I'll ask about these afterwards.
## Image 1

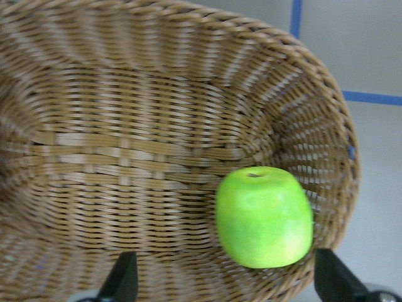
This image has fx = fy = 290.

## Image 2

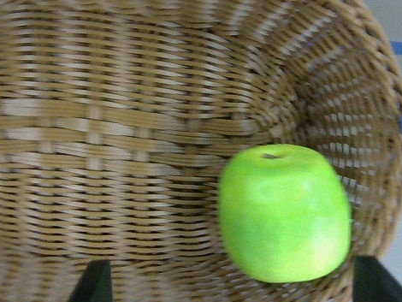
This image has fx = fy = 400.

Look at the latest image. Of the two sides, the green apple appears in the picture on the right.
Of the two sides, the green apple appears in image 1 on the right.
